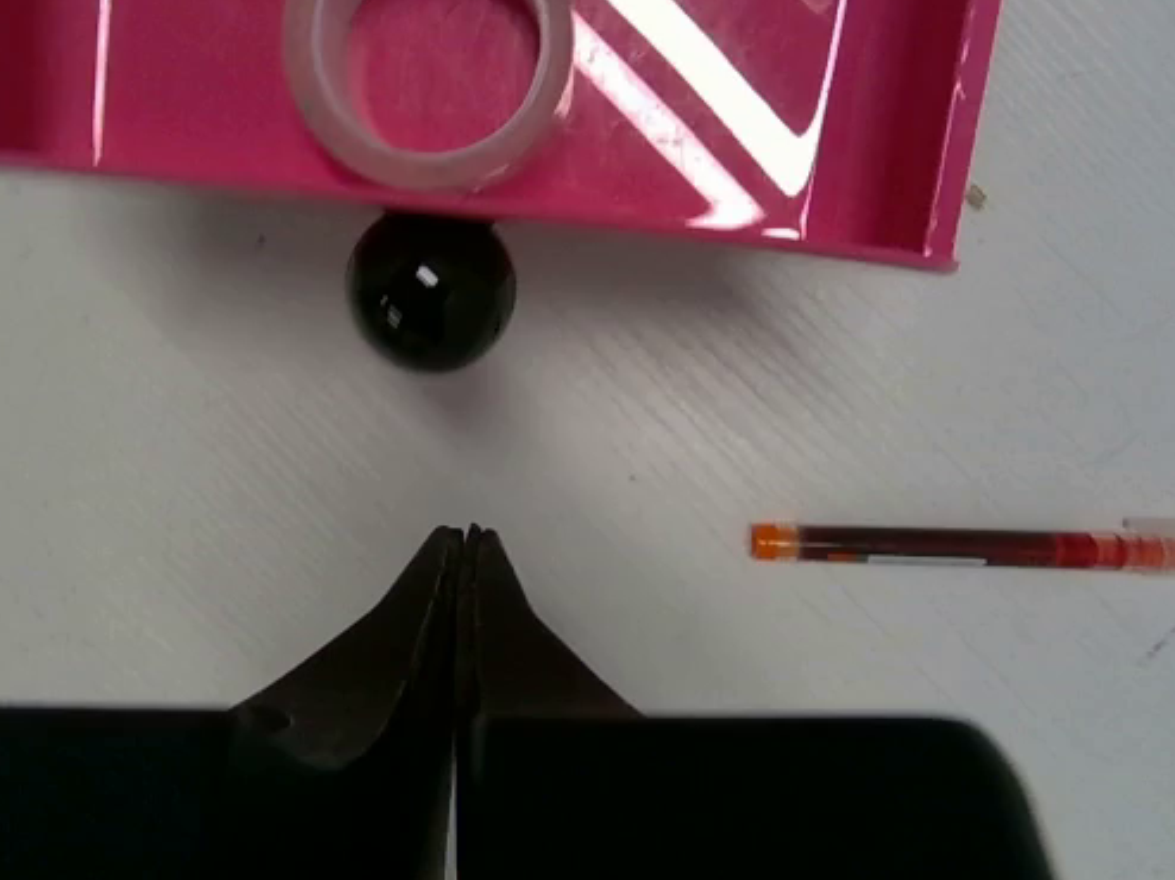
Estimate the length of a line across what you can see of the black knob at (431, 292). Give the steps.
Physical size ~ 2.9 cm
Edge pixels: (348, 292), (514, 292)
Size in pixels = 514 - 348 = 166 px
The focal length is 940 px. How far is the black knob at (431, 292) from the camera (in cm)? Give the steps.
Distance from the camera = focal length * physical size / size in pixels = 940 * 2.9 / 166 = 16.4 cm
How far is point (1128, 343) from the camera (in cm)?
23.9
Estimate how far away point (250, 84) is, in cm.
17.7
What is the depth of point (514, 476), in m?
0.251
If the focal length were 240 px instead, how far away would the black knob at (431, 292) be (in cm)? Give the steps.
Distance from the camera = focal length * physical size / size in pixels = 240 * 2.9 / 166 = 4.2 cm
